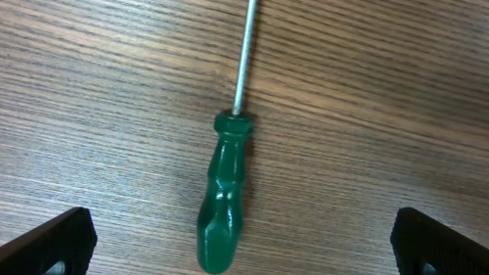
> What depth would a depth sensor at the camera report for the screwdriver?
0.130 m
